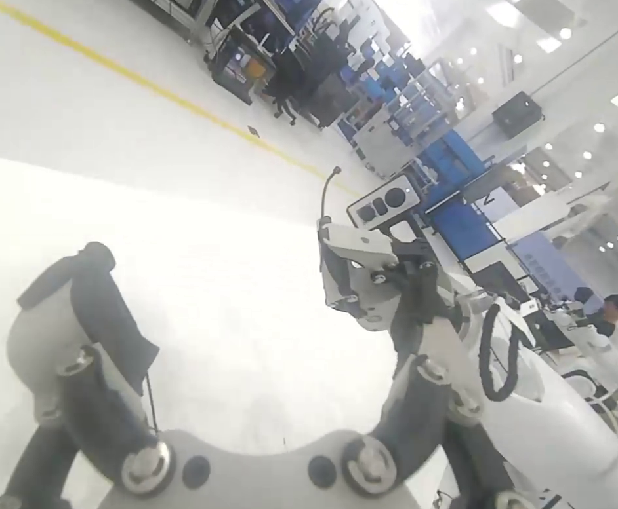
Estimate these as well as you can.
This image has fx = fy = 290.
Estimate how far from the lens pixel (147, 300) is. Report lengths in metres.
Approximately 0.317m
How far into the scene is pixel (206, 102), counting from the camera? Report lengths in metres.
Approximately 2.245m
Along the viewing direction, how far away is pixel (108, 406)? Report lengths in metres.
Approximately 0.063m
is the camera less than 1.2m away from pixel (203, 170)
No
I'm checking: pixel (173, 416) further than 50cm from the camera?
No
